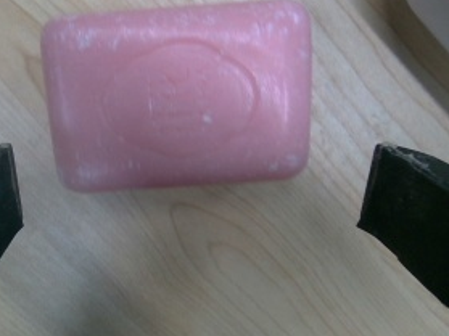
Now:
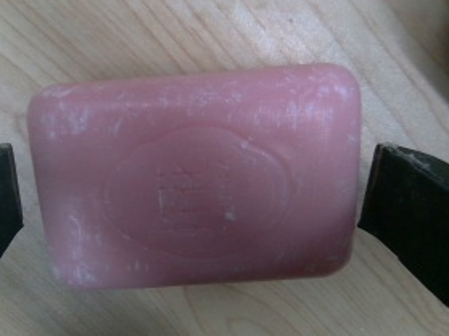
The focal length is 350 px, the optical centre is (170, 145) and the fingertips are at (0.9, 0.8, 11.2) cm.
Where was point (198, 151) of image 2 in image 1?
[181, 60]
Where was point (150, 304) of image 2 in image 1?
[140, 230]
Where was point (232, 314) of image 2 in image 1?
[212, 238]
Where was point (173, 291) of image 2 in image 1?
[160, 217]
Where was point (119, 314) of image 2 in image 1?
[113, 240]
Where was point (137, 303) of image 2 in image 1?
[128, 228]
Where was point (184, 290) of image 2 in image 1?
[170, 215]
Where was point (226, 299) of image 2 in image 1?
[206, 224]
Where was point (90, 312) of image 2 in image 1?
[86, 239]
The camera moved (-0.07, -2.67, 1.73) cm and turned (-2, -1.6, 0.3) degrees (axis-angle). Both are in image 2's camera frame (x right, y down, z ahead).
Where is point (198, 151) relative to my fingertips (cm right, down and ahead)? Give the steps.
Match in image 1: (181, 60)
Lens distortion: small
Without the rotation = (181, 60) rotated by (2, 1.6, -0.3) degrees = (190, 47)
Parallax in y = 47 - 151 = -104 px
Pixels from centre = 47 - 145 = -98 px
Depth = (focal length × move down - pixels from centre × move ahead) / parallax = (350 × (-2.67) - (-98) × 1.73) / (-104) = (-934.5 - (-169.54)) / (-104) = -764.96 / (-104) = 7.4 cm
Right of the camera = (x - centre x) × depth / focal length = (198 - 170) × 7.4 / 350 = 0.6 cm
Down from the camera = (y - centre y) × depth / focal length = (151 - 145) × 7.4 / 350 = 0.1 cm
From the fingertips = (right, down, depth) - fingertips = (0.6, 0.1, 7.4) - (0.9, 0.8, 11.2) = (-0.3, -0.7, -3.8) cm
Between the fingers? no
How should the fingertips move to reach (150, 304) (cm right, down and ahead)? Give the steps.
Match in image 1: (140, 230)
Lens distortion: small
Without the rotation = (140, 230) rotated by (2, 1.6, -0.3) degrees = (150, 217)
Parallax in y = 217 - 304 = -87 px
Pixels from centre = 217 - 145 = 72 px
Depth = (focal length × move down - pixels from centre × move ahead) / parallax = (350 × (-2.67) - 72 × 1.73) / (-87) = (-934.5 - 124.56) / (-87) = -1059.06 / (-87) = 12.2 cm
Right of the camera = (x - centre x) × depth / focal length = (150 - 170) × 12.2 / 350 = -0.7 cm
Down from the camera = (y - centre y) × depth / focal length = (304 - 145) × 12.2 / 350 = 5.5 cm
From the fingertips = (right, down, depth) - fingertips = (-0.7, 5.5, 12.2) - (0.9, 0.8, 11.2) = (-1.6, 4.7, 1.0) cm
Between the fingers? no
